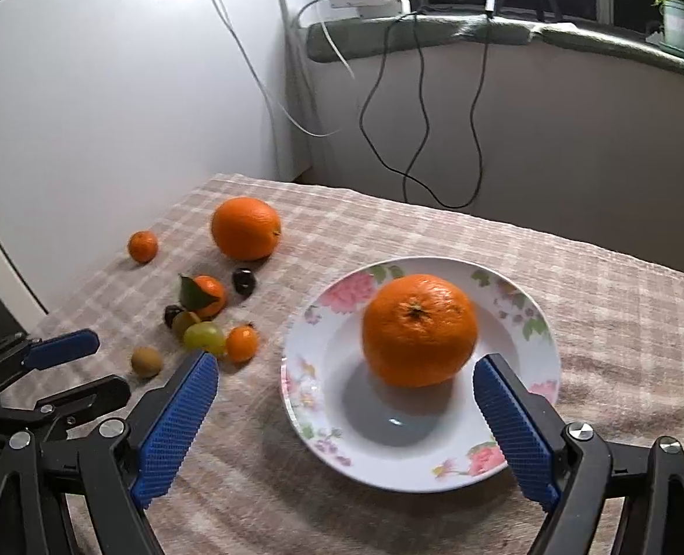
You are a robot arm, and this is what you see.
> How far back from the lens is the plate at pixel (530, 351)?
Approx. 20.9 centimeters
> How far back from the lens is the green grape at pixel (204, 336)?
Approx. 26.3 centimeters
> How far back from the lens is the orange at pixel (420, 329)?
Approx. 19.5 centimeters
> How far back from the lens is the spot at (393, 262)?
Approx. 28.1 centimeters
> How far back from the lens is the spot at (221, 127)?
Approx. 55.1 centimeters
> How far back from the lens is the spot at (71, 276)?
Approx. 38.6 centimeters
